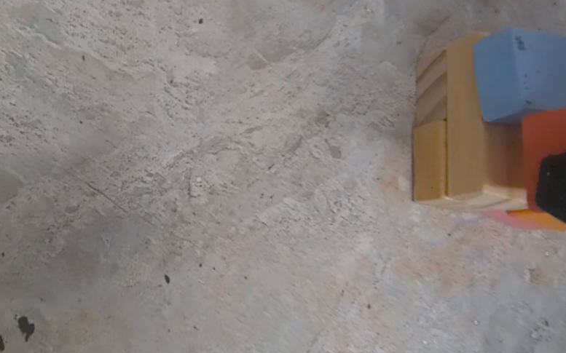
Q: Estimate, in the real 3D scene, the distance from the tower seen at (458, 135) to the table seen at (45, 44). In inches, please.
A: around 6.3 in
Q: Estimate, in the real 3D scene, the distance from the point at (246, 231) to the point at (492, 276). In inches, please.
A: around 4.7 in
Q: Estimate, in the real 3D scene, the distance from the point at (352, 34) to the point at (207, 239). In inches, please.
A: around 4.2 in
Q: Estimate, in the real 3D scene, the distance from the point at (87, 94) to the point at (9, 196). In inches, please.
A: around 1.7 in
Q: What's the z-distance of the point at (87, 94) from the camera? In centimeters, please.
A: around 15.7 cm
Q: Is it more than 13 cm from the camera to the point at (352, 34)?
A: yep
